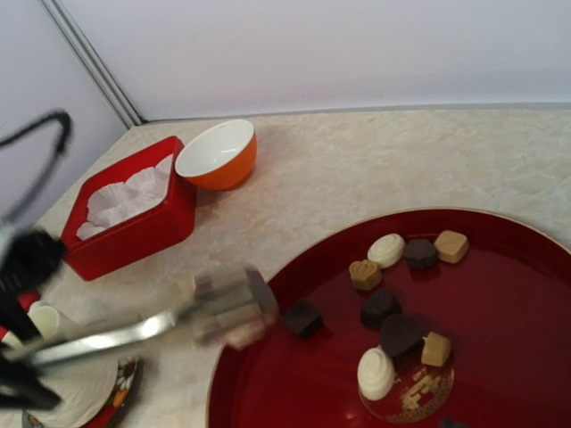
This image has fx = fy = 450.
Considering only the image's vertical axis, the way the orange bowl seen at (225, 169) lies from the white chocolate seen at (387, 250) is up.
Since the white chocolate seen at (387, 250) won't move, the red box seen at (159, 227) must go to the right in the image to meet it.
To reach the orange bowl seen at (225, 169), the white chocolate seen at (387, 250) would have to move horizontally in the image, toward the left.
